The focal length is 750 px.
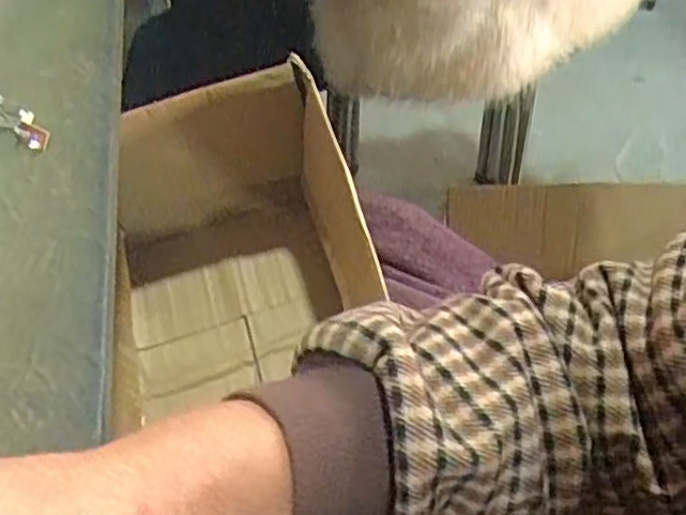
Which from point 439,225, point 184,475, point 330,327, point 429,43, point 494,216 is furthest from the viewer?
point 494,216

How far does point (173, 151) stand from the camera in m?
0.564

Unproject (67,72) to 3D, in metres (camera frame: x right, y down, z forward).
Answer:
(-0.173, -0.117, 0.473)

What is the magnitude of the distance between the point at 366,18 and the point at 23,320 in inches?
22.04

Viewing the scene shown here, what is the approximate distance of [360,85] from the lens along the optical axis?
2.977ft

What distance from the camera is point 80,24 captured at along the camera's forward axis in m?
0.518

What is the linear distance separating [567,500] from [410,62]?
2.134ft

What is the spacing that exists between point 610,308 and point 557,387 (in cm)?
4.4

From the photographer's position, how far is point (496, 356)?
27.1 centimetres

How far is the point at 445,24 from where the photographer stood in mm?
768

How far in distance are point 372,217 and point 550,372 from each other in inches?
15.11

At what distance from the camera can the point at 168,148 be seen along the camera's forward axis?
0.561m

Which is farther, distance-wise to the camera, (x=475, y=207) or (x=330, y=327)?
(x=475, y=207)

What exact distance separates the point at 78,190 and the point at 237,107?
16.8cm

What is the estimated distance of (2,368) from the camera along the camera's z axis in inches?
12.92

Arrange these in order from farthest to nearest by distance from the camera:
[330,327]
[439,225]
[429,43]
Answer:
[429,43]
[439,225]
[330,327]

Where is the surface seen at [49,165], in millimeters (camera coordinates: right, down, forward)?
(-161, -51, 414)

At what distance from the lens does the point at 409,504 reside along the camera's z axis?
23.9 centimetres

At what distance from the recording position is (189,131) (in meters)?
0.553

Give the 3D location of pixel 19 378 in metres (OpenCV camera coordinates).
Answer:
(-0.139, 0.052, 0.325)

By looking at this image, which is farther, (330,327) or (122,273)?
(122,273)

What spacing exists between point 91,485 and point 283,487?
2.34 inches

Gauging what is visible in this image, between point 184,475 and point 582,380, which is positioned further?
point 582,380
